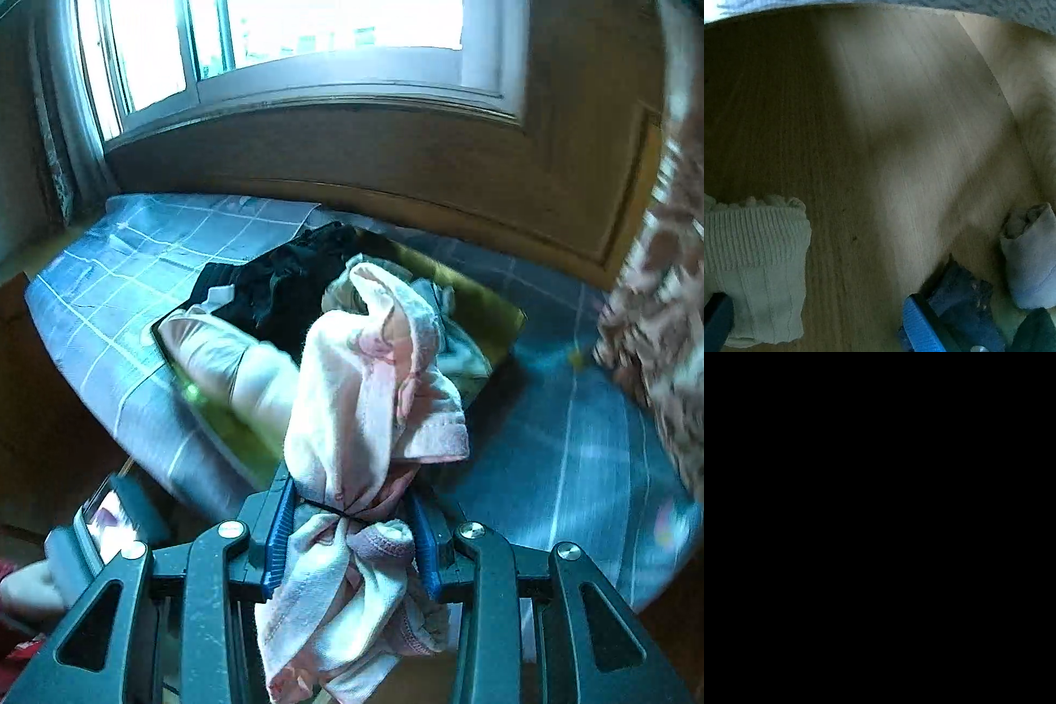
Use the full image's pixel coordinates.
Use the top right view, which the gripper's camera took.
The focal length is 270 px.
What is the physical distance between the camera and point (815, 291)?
0.443ft

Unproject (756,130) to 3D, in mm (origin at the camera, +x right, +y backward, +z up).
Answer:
(-73, -151, 30)

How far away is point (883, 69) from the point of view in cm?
19.5

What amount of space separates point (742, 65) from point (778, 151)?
0.243 ft

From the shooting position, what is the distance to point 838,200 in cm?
15.4

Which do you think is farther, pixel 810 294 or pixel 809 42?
pixel 809 42

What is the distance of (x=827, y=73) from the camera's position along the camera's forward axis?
0.179m

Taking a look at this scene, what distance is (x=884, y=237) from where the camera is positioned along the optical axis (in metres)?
0.156

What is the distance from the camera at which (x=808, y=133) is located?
161 mm

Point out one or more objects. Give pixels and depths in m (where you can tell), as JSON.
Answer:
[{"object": "dark blue sock", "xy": [961, 302]}, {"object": "rolled beige sock", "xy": [739, 261]}, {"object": "rolled grey-blue sock", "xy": [1040, 261]}, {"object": "wooden drawer", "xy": [823, 111], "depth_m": 0.168}]

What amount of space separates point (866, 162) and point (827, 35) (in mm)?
110

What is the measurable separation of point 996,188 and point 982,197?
1.7cm

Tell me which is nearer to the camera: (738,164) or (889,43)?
(738,164)

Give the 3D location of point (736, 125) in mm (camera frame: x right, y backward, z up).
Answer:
(-85, -148, 34)

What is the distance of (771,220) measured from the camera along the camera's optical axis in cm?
10.1

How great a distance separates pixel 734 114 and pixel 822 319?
13.5cm

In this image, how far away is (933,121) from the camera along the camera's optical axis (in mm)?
194
